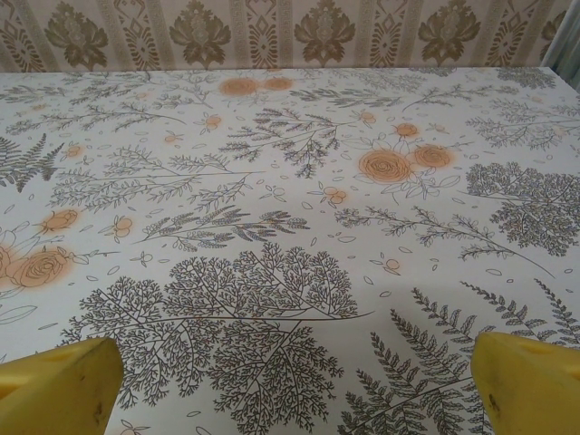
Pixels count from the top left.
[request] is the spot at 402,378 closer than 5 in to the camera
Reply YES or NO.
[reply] NO
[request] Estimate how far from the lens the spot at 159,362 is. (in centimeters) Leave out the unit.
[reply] 17.4
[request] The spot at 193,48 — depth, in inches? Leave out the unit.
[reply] 16.3
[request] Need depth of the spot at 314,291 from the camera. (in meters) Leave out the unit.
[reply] 0.200
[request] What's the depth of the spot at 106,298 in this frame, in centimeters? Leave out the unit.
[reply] 19.8
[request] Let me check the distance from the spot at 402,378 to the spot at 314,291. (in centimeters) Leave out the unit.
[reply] 6.3
